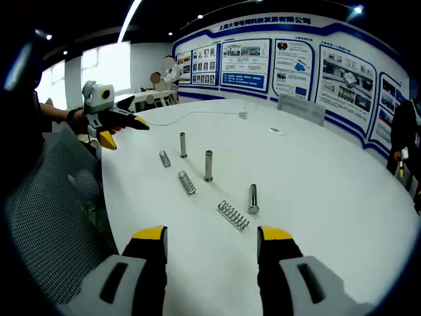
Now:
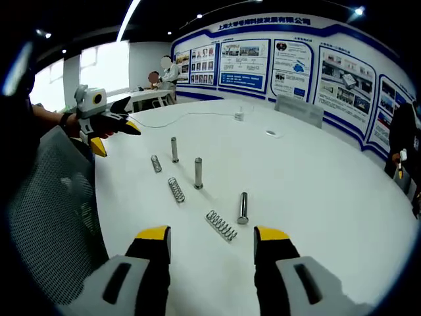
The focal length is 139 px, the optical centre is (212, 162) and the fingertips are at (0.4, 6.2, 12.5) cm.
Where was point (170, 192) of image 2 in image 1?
[180, 185]
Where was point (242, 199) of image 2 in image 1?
[252, 190]
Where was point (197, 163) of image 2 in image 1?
[207, 156]
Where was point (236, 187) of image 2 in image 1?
[245, 179]
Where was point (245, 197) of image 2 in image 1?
[255, 188]
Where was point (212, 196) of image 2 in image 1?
[221, 188]
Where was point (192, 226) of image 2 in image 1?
[201, 218]
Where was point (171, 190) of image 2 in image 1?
[181, 183]
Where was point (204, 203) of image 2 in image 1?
[215, 195]
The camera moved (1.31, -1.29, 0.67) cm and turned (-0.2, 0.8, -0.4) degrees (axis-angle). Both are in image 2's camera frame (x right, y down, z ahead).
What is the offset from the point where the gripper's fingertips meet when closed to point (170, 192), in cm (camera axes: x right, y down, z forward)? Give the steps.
Match in image 1: (180, 185)
Lens distortion: small
With the camera's turn undone = (180, 185) rotated by (0.2, -0.8, 0.4) degrees = (178, 184)
Disparity in x = 178 - 170 = 8 px, too small to triangulate
Depth by eye ≈ 23.3 cm
Right of the camera ≈ -7.5 cm
Down from the camera ≈ 5.3 cm
From the fingertips = (right, down, depth) - fingertips = (-7.5, 5.3, 23.3) - (0.4, 6.2, 12.5) = (-7.9, -0.9, 10.8) cm
If I closed now, would that point be between the fingertips? no
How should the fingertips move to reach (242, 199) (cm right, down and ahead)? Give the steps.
Match in image 1: (252, 190)
Lens distortion: small
With the camera's turn undone = (252, 190) rotated by (0.2, -0.8, 0.4) degrees = (250, 190)
Disparity in y = 190 - 199 = -9 px, too small to triangulate
Depth by eye ≈ 21.9 cm
Right of the camera ≈ 4.9 cm
Down from the camera ≈ 6.0 cm
From the fingertips = (right, down, depth) - fingertips = (4.9, 6.0, 21.9) - (0.4, 6.2, 12.5) = (4.5, -0.2, 9.4) cm
If I closed now, would that point be between the fingertips? no
